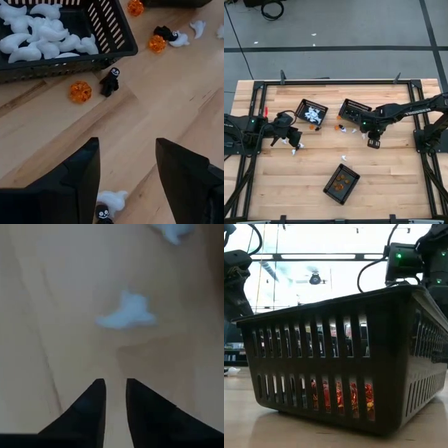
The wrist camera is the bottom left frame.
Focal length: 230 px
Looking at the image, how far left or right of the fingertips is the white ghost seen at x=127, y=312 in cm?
right 1.0 cm
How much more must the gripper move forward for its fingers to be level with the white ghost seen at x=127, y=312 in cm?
about 4.3 cm
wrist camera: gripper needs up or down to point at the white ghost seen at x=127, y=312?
up
